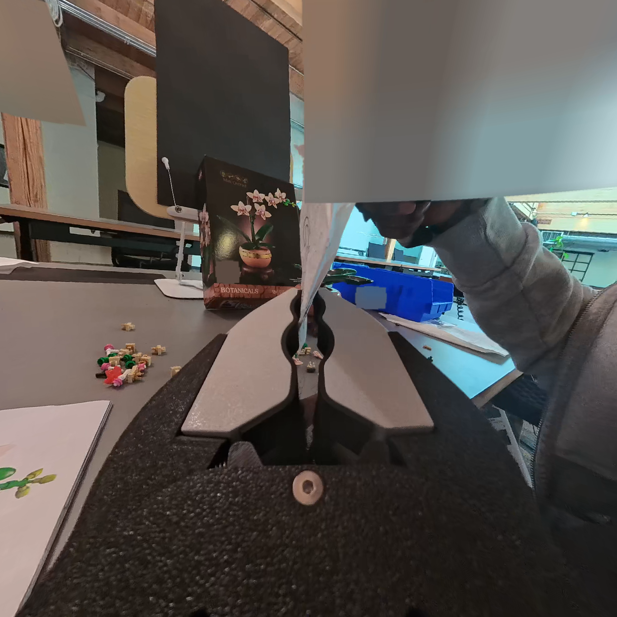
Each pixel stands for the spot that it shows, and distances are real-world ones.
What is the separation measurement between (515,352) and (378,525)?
1.156 ft

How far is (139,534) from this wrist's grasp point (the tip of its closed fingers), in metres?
0.114

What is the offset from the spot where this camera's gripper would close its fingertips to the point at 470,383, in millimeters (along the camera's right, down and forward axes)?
(212, 107, 194)

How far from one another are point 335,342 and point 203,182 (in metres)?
0.471

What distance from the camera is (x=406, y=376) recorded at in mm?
78

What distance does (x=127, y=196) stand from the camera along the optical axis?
2286 millimetres

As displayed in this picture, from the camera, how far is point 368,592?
0.125 ft

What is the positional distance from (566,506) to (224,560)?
386mm

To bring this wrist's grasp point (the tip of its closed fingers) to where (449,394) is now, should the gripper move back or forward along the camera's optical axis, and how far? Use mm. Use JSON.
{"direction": "back", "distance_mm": 72}

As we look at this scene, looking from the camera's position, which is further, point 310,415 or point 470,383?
point 470,383

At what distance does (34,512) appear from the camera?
11.8 centimetres

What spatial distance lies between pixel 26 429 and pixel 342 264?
2.273 ft

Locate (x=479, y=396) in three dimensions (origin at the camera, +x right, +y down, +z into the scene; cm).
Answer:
(21.1, 10.9, 31.9)

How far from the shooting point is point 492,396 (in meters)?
0.357

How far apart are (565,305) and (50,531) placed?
417 millimetres

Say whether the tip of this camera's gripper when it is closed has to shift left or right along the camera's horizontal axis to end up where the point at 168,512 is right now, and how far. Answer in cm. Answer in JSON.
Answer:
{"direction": "left", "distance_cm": 2.6}

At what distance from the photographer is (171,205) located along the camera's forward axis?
1.570 ft

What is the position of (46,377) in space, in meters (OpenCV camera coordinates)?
(-0.214, 0.056, 0.211)

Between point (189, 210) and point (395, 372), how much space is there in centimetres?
51.7

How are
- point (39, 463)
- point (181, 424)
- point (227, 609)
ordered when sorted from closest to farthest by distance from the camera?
1. point (227, 609)
2. point (181, 424)
3. point (39, 463)

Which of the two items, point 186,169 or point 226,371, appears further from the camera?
point 186,169

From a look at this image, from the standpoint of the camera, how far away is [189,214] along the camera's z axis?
0.486m

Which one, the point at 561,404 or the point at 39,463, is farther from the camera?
the point at 561,404

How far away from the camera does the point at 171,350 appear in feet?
0.960

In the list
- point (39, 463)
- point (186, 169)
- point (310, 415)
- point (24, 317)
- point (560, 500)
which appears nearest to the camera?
point (39, 463)

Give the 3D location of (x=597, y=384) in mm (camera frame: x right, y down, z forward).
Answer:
(270, 71, 241)

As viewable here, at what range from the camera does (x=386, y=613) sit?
0.036m
